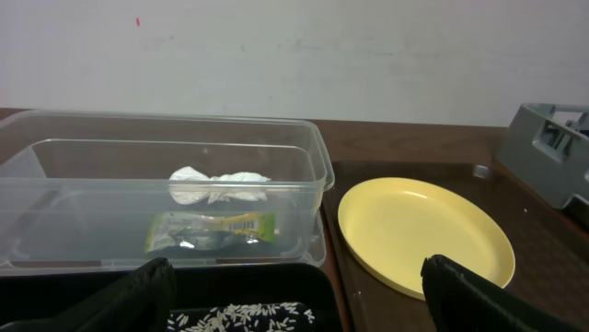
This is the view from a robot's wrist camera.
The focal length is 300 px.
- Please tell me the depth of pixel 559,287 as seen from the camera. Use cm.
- 29.6 cm.
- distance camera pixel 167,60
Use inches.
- 21.3 in.
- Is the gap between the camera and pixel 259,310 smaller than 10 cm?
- No.
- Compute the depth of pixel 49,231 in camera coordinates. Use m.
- 0.260 m.
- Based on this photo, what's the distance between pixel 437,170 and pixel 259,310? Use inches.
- 13.7 in.
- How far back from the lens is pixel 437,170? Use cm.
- 46.2 cm.
